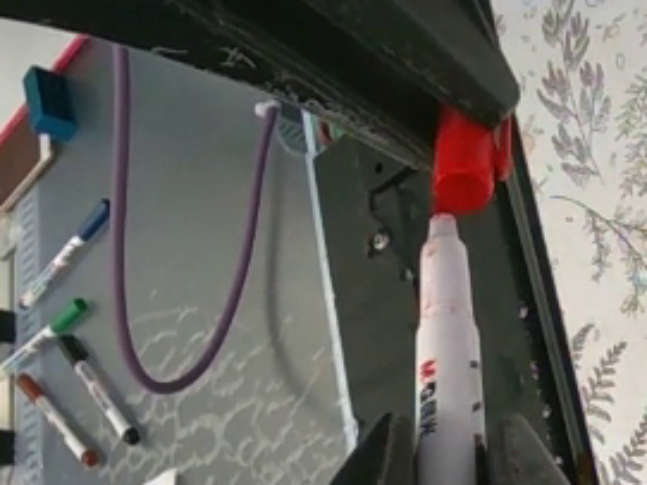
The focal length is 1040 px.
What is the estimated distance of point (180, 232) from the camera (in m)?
0.729

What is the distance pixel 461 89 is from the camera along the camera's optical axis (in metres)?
0.189

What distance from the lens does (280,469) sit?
0.583m

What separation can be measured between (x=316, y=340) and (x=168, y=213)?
0.206 metres

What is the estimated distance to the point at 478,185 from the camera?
19.1cm

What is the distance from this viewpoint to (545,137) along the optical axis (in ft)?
1.610

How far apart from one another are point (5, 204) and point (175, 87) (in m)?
0.260

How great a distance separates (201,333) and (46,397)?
19.5cm

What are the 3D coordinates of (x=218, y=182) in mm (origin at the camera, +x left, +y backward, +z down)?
(67, -707, -39)

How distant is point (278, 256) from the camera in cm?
63.1

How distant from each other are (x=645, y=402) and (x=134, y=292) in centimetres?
43.5

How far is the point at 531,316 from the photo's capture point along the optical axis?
47.2cm

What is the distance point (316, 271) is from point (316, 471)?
0.377ft

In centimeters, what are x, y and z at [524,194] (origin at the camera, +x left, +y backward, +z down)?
(-9.9, -49.9, -2.3)

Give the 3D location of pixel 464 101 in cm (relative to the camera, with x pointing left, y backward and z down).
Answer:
(-2.7, -19.2, -2.6)

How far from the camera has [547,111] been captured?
1.616 ft

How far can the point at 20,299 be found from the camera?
90.5 cm
